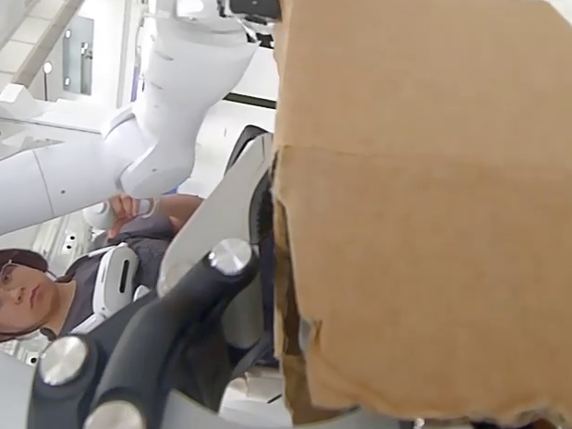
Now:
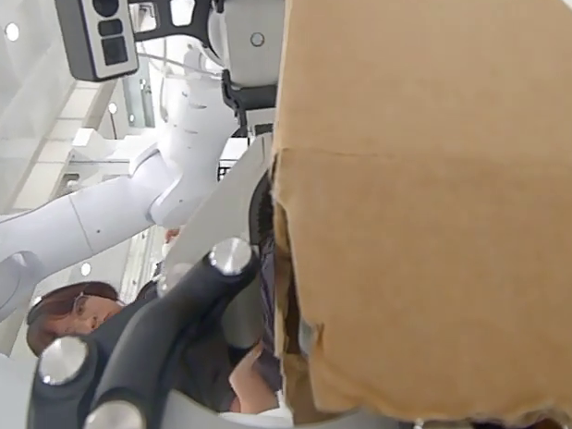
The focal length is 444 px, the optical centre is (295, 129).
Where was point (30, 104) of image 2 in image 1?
out of view
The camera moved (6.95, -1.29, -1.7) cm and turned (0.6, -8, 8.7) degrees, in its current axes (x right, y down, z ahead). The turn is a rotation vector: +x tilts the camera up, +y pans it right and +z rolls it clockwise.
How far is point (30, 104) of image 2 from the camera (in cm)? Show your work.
Same point in image 1: out of view, so can't triangulate
Depth by eye ~ 591.1 cm
